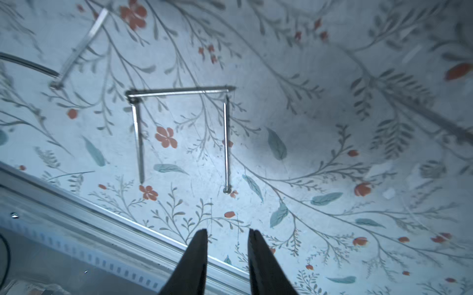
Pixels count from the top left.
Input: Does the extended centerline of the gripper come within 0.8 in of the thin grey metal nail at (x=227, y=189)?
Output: yes
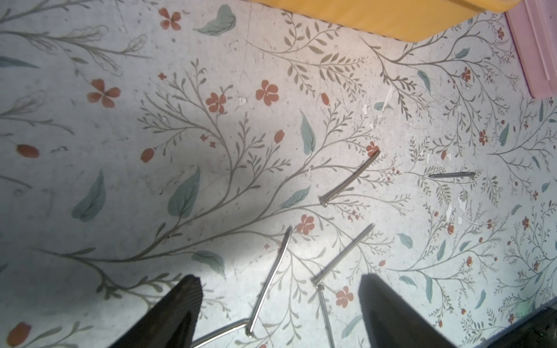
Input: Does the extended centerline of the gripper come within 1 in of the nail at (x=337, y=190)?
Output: no
